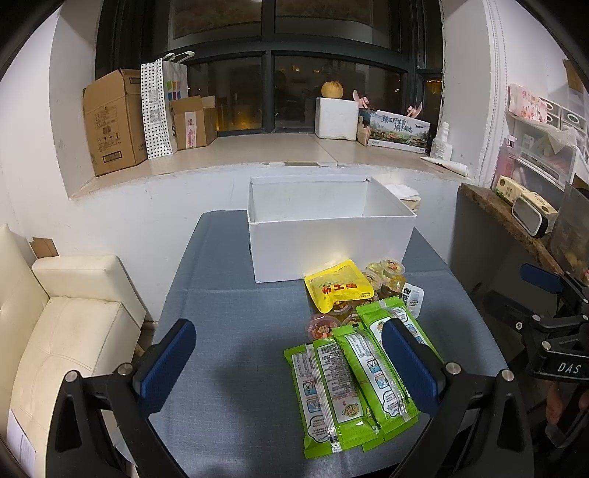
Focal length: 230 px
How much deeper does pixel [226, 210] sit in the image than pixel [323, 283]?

About 10.9 inches

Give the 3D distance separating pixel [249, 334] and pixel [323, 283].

About 5.1 inches

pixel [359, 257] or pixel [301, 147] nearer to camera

Pixel [359, 257]

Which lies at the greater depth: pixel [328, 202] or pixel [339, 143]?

Pixel [339, 143]

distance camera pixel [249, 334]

About 12.1 inches

